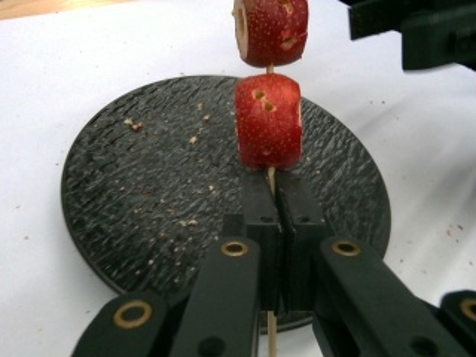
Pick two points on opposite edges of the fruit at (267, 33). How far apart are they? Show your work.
Real size ~ 2.1 cm
Opposite edges: (235, 33), (307, 33)
Size in pixels = 307 - 235 = 72 px
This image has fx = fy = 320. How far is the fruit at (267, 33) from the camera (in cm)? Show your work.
Depth = focal length * real size / size in pixels = 320 * 2.1 / 72 = 9.3 cm
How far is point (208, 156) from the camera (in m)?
0.233
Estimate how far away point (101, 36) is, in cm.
33.3
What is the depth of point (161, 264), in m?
0.168
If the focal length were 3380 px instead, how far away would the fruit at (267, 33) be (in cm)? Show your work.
Depth = focal length * real size / size in pixels = 3380 * 2.1 / 72 = 98.6 cm
